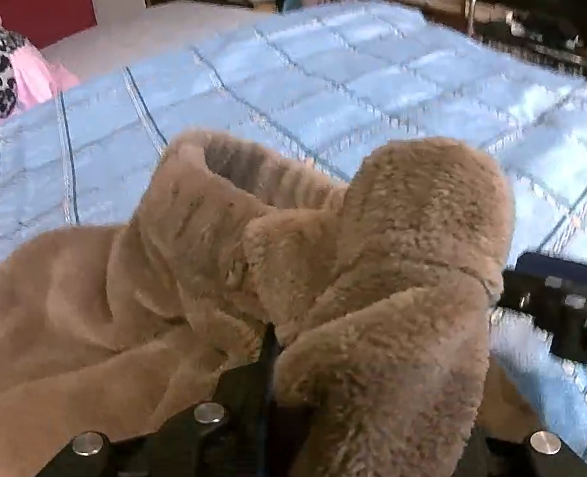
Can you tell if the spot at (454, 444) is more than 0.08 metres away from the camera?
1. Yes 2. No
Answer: 2
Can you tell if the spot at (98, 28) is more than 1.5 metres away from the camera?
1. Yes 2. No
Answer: 1
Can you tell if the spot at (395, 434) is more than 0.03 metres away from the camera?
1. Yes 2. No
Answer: 1
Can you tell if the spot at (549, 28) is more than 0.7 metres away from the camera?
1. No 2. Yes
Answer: 2
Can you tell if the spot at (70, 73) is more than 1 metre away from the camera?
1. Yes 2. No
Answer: 1
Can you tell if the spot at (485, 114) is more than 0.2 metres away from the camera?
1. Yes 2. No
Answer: 1
